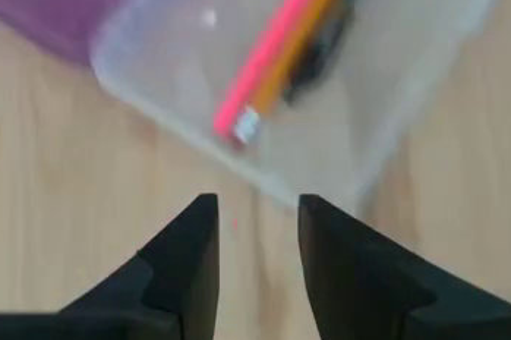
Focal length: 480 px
Q1. Robot, is the black pen at column 344, row 6 under 30 cm from your finger tips?
A1. Yes.

